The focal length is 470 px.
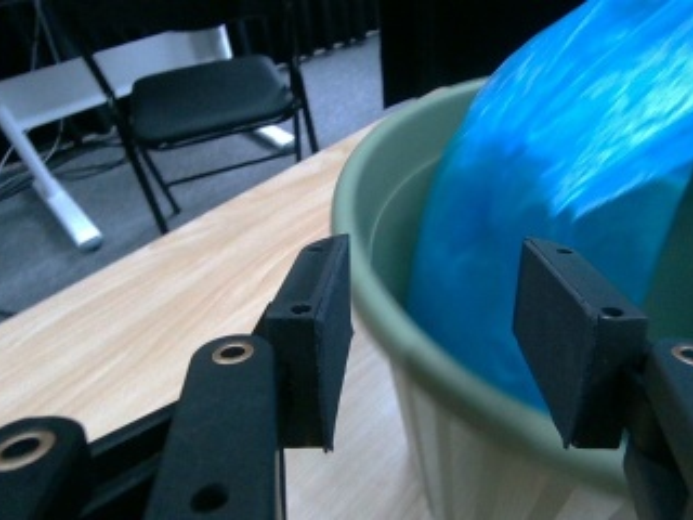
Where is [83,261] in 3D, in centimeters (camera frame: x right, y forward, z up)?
(-77.4, 147.0, -0.3)

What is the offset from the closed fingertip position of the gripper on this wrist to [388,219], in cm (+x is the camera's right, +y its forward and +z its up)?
(-0.1, 10.5, 2.6)

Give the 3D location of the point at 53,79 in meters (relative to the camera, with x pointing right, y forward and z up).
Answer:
(-0.934, 1.597, 0.580)

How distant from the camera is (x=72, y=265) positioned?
1.459 meters

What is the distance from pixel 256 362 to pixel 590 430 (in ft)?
0.177

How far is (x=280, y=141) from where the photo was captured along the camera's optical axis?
5.805 ft

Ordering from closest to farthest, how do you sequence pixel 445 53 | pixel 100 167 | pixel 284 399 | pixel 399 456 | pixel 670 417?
pixel 670 417, pixel 284 399, pixel 399 456, pixel 445 53, pixel 100 167

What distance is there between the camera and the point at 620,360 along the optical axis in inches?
2.69

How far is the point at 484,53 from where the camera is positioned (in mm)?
1428

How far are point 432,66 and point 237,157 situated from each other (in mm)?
775

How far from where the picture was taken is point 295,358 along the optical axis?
0.077 metres

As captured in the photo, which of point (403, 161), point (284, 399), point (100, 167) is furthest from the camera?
point (100, 167)

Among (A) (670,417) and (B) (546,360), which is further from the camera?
(B) (546,360)

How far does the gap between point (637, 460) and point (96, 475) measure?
0.245ft

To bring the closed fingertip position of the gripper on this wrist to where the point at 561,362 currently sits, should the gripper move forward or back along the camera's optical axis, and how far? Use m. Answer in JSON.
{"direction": "back", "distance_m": 0.034}

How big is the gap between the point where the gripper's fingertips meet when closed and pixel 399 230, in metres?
0.115

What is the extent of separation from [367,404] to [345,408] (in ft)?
0.051

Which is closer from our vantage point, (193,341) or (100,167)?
(193,341)

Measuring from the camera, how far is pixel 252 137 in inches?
74.03

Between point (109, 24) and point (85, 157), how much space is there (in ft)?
3.850

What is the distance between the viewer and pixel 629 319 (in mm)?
66

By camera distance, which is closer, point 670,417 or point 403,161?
point 670,417

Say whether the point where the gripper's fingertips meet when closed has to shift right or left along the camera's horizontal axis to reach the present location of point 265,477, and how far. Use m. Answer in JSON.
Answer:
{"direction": "left", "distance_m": 0.029}

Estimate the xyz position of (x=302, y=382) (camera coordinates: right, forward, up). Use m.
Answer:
(-0.007, 0.078, -0.020)

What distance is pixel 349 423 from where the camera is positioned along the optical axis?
321mm

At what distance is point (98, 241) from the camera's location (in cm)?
150.4

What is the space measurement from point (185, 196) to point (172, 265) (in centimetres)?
127.3
